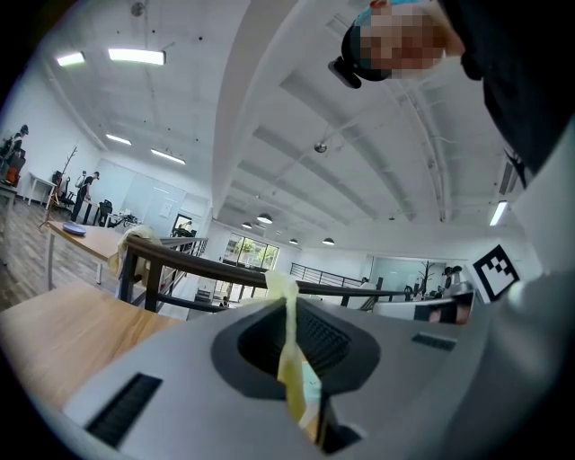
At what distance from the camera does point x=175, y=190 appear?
383.4 cm

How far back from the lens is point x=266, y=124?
252.0 cm

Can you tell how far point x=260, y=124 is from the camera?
254.8 cm

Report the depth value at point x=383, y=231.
474.4 cm

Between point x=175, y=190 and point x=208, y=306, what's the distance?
510.9 cm

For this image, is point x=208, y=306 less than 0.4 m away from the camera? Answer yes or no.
No

